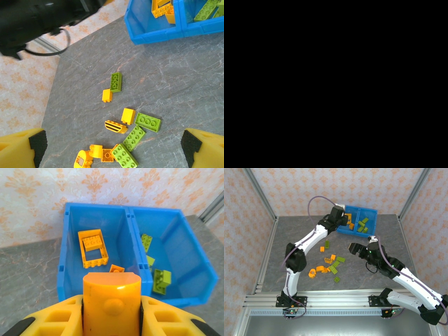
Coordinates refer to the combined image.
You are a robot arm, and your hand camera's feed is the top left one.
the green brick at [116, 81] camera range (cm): 45.1
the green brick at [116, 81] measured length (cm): 6.9
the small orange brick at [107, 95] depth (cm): 46.2
